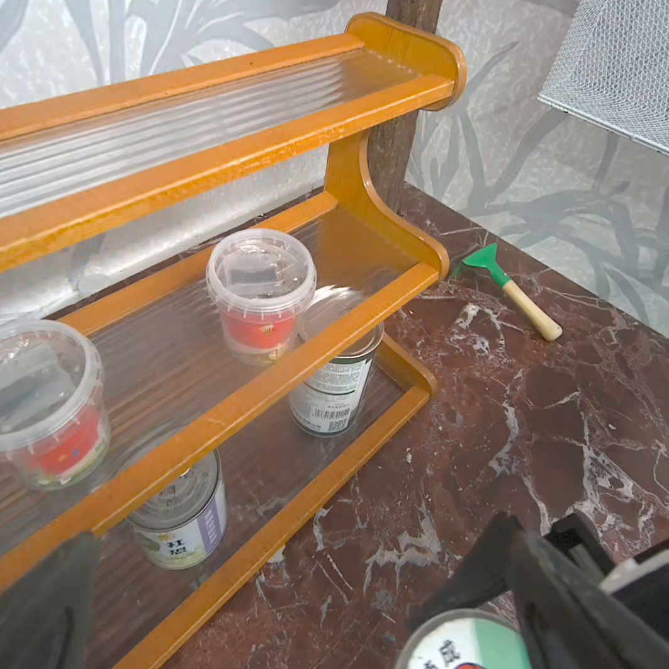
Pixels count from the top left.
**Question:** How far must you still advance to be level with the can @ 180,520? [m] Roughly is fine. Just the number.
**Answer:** 0.13

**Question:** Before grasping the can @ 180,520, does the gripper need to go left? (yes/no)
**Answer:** yes

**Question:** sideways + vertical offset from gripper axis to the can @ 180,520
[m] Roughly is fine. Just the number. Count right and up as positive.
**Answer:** [-0.08, -0.15]

